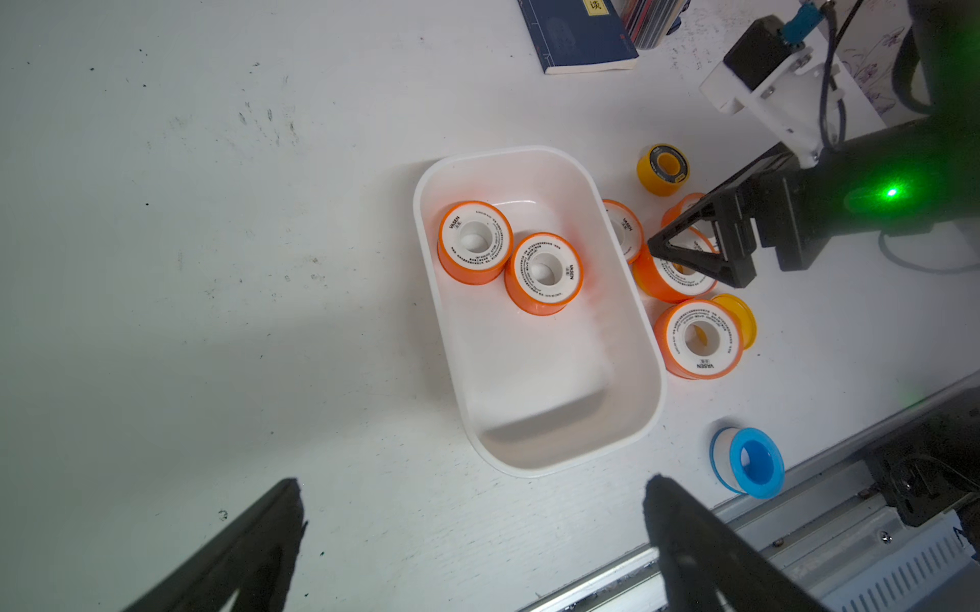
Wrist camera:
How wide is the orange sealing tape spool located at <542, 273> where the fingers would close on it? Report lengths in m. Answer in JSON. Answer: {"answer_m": 0.075}
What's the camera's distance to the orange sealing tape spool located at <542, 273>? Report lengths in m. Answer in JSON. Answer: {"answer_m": 0.345}
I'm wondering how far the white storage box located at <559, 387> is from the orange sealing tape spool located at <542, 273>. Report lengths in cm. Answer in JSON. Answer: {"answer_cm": 10.6}
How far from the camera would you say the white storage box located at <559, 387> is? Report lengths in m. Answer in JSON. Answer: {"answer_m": 0.312}
